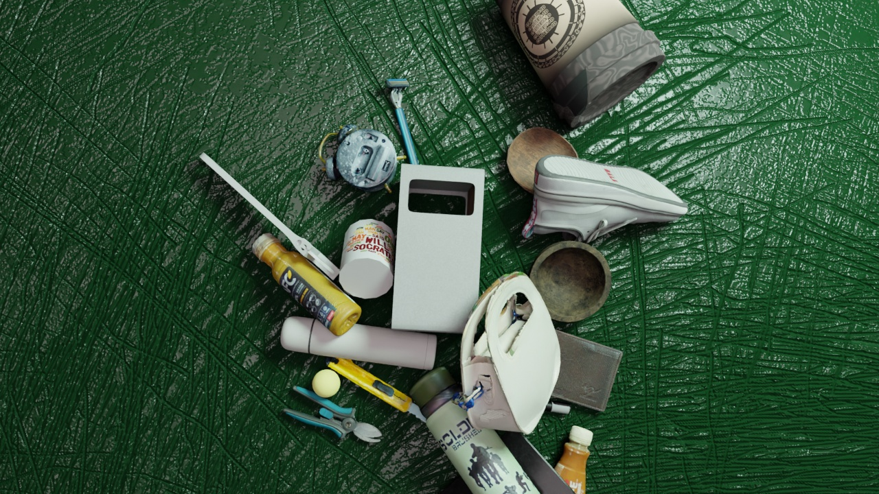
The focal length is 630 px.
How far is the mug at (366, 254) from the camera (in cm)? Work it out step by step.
Opposite edges: (366, 219), (366, 299)
Physical span ≈ 11.6 cm
Span in pixels = 299 − 219 = 80 px
Depth = focal length × physical span ÷ span in pixels = 630 × 11.6 ÷ 80 = 91.3 cm
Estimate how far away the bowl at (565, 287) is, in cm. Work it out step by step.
Opposite edges: (529, 276), (611, 276)
Physical span ≈ 12.3 cm
Span in pixels = 611 − 529 = 82 px
Depth = focal length × physical span ÷ span in pixels = 630 × 12.3 ÷ 82 = 94.5 cm
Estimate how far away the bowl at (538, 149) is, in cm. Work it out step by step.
Opposite edges: (512, 177), (564, 137)
Physical span ≈ 10.1 cm
Span in pixels = √((564 − 512)² + (177 − 137)²) = 66 px
Depth = focal length × physical span ÷ span in pixels = 630 × 10.1 ÷ 66 = 96.4 cm
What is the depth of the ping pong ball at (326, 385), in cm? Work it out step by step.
Opposite edges: (311, 383), (340, 383)
Physical span ≈ 4.3 cm
Span in pixels = 340 − 311 = 29 px
Depth = focal length × physical span ÷ span in pixels = 630 × 4.3 ÷ 29 = 93.4 cm
